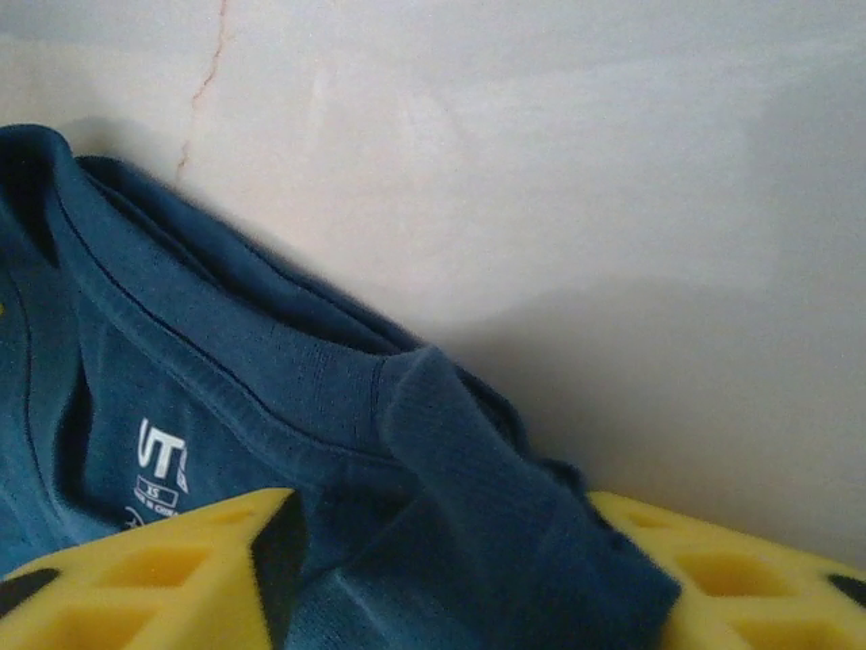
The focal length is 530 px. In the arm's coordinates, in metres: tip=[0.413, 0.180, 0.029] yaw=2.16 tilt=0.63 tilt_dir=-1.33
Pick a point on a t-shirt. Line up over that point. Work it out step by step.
T-shirt: at (203, 352)
Spot straight below the gripper: (438, 515)
Gap right in the picture ≈ -0.058 m
Gap up in the picture ≈ 0.021 m
Picture right, in the arm's axes = (cos(yaw), sin(yaw)) = (cos(2.16), sin(2.16)) = (-0.556, 0.831)
Picture up, in the arm's axes = (-sin(yaw), cos(yaw)) = (-0.831, -0.556)
Move = gap right · picture right + gap up · picture up = -0.058 · (-0.556, 0.831) + 0.021 · (-0.831, -0.556) = (0.015, -0.060) m
Target = tip + move = (0.413, 0.180) + (0.015, -0.060) = (0.428, 0.120) m
Distance to move = √(0.015² + (-0.060)²) = 0.062 m
Lined up already (within 0.02 m)? 0.062 ≥ 0.02, so no
